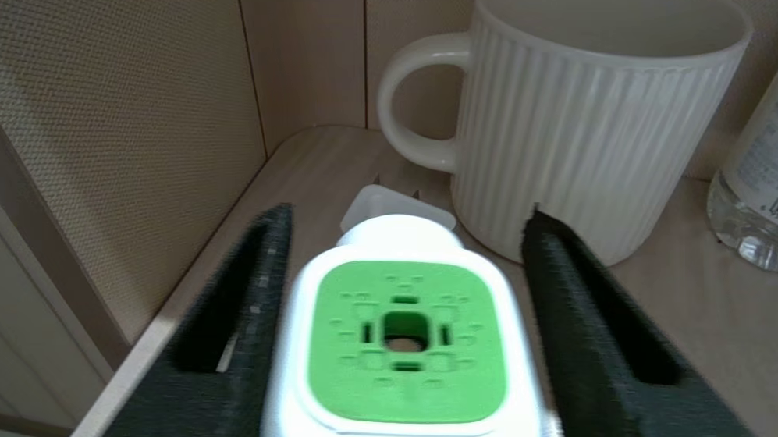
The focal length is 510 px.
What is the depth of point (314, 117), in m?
0.300
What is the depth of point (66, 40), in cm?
13.6
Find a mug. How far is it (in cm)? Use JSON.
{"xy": [552, 107], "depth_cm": 16.7}
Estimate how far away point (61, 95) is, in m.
0.137
